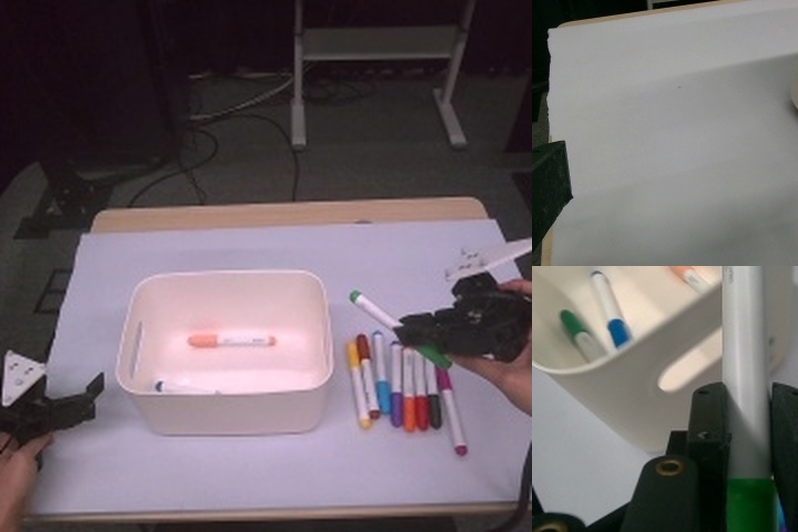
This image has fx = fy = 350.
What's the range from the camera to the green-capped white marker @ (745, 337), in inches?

It's 4.3 in away.

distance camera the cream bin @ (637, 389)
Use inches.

It's about 8.0 in away.

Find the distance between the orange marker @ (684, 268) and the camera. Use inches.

I'd say 14.5 in.

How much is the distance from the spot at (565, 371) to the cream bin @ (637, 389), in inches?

It's about 1.7 in.

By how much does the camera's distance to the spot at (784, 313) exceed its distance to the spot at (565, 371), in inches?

About 2.6 in further away.

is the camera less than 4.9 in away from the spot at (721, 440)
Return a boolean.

true

